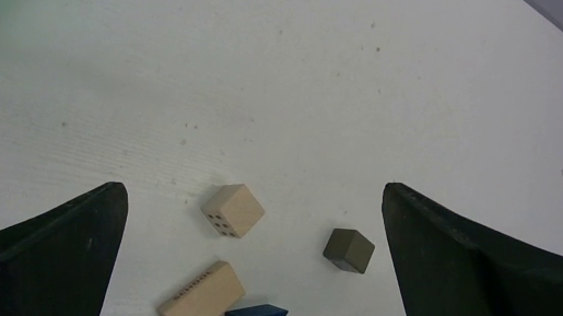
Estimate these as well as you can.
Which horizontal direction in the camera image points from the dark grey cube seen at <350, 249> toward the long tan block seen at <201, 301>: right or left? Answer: left
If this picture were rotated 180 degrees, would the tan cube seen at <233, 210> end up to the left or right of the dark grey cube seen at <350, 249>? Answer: right
